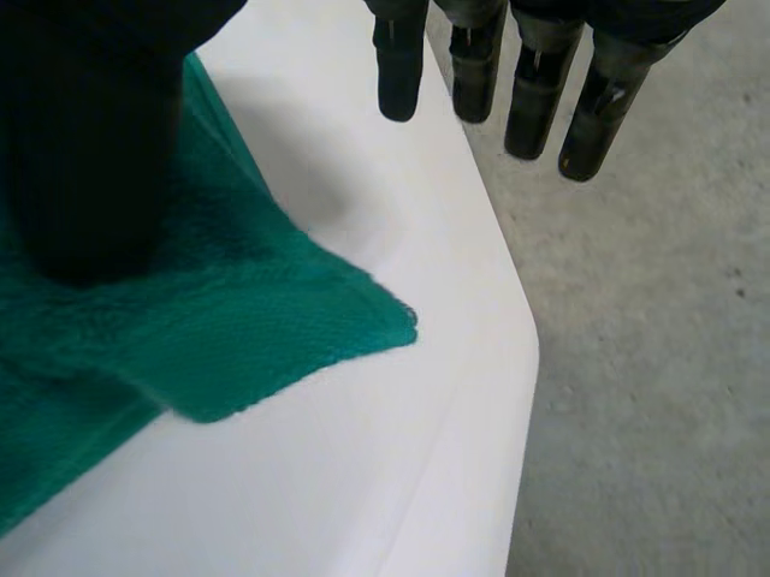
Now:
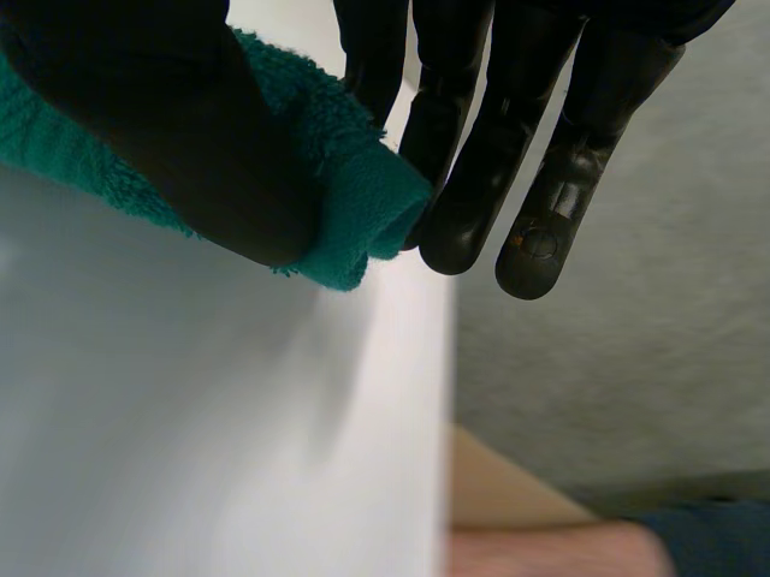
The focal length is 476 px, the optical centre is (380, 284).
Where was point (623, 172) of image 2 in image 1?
[695, 447]
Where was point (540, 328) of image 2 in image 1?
[539, 539]
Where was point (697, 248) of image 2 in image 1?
[743, 552]
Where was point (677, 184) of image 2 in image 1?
[749, 485]
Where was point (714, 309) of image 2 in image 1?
out of view
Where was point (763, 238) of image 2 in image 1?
out of view
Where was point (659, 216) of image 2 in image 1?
[715, 504]
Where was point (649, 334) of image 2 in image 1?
out of view
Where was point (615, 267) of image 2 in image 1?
[644, 525]
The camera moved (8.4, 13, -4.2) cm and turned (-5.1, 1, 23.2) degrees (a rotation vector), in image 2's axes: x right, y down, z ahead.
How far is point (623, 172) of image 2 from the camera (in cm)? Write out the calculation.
Same point in image 1: (695, 447)
Lens distortion: small
Corrected for the turn = (695, 447) rotated by (5.1, -1, -23.2) degrees = (708, 270)
Parallax in y = 270 - 172 = 98 px
Pixels from centre = 270 - 284 = -14 px
Depth = (focal length · move down - pixels from centre · move ahead) / parallax = (476 · 13 - (-14) · (-4.2)) / 98 = (6188 - 58.8) / 98 = 6129.2 / 98 = 62.5 cm
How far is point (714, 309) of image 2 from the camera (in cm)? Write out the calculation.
Same point in image 1: out of view, so can't triangulate
Depth ≈ 70.3 cm
